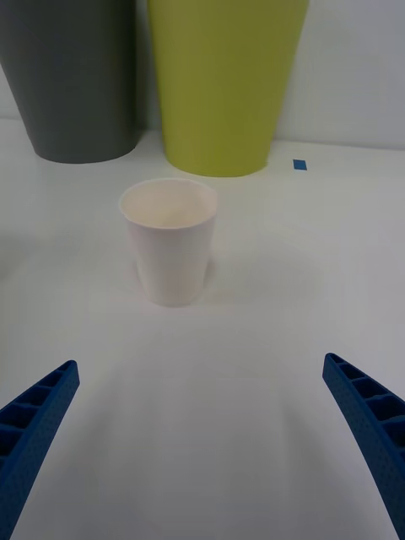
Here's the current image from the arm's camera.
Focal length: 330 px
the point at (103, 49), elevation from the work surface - 14.0 cm
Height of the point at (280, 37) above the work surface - 16.3 cm
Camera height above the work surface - 19.7 cm
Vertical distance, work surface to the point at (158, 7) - 18.2 cm
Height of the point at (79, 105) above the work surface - 8.1 cm
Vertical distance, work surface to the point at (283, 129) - 1.9 cm
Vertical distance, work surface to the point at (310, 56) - 12.9 cm
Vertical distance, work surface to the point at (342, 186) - 0.0 cm
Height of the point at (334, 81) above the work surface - 9.7 cm
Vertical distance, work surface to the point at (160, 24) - 16.7 cm
